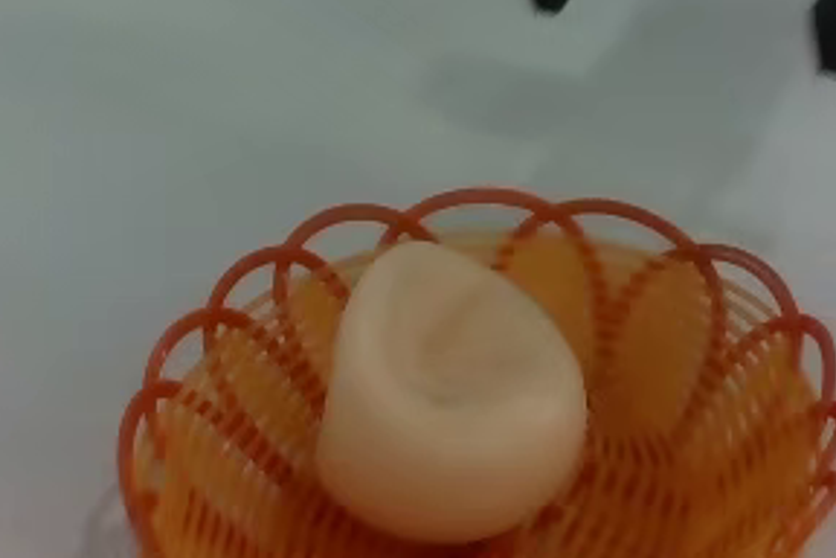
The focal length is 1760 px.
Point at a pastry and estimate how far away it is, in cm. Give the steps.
Location: (451, 387)
Edges: (330, 374), (587, 420)
Size in pixels = √((587 - 330)² + (420 - 374)²) = 261 px
Physical size ≈ 5.3 cm
Distance from the camera = focal length · physical size / size in pixels = 1760 · 5.3 / 261 = 35.7 cm
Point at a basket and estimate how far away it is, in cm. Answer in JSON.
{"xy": [724, 512], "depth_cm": 34.6}
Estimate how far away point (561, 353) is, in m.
0.361
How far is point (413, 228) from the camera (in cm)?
39.1
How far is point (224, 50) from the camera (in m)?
0.575
